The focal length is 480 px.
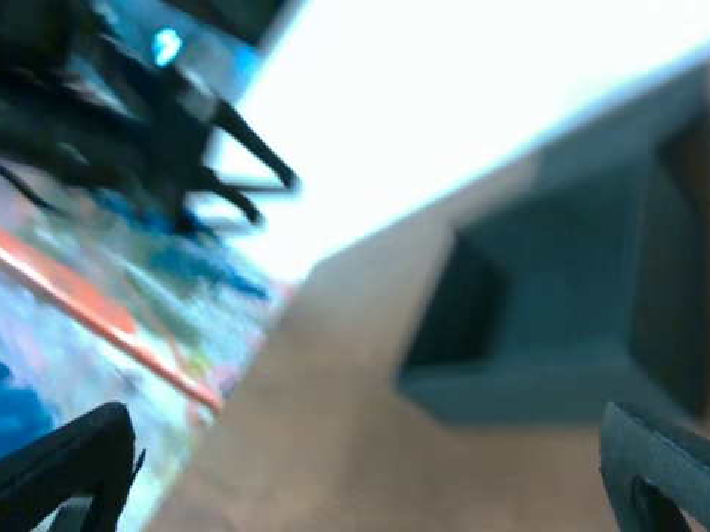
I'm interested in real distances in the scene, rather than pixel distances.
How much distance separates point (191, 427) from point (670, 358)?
1158mm

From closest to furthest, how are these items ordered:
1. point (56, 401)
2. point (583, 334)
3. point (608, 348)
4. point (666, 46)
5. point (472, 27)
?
point (608, 348), point (583, 334), point (666, 46), point (472, 27), point (56, 401)

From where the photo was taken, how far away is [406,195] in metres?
0.901

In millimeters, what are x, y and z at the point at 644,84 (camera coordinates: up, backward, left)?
(204, -530, -325)

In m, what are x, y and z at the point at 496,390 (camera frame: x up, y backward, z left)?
(-0.087, -0.333, -0.098)

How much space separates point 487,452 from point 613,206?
22.3 centimetres

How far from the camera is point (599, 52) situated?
567mm

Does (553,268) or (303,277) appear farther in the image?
(303,277)

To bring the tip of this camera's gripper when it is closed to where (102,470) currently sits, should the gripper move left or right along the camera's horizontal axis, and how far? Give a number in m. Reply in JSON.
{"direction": "left", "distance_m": 0.045}

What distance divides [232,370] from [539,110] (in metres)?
0.974

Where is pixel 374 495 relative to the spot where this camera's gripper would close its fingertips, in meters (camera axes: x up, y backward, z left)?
(-0.174, -0.339, -0.018)

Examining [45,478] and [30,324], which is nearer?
[45,478]

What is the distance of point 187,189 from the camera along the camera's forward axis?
284 millimetres

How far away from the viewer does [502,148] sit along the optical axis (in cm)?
72.7

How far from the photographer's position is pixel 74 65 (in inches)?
11.63

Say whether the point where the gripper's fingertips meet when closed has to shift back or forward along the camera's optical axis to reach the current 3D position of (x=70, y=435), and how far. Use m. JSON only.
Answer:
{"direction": "back", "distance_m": 0.017}

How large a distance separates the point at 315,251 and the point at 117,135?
2.952 ft

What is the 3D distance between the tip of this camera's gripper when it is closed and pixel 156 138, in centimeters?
25.9

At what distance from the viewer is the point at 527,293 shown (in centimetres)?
45.0

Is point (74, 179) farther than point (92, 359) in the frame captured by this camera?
No

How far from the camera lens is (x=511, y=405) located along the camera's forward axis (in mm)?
341

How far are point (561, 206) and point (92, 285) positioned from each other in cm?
111.8

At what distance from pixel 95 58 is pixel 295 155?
2.328ft

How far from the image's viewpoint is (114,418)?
0.089 meters

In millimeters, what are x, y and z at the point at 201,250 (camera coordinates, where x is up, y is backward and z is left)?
(42, -1287, 409)

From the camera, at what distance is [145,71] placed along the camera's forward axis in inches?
11.84

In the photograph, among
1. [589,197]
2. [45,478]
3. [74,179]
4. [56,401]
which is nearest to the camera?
[45,478]
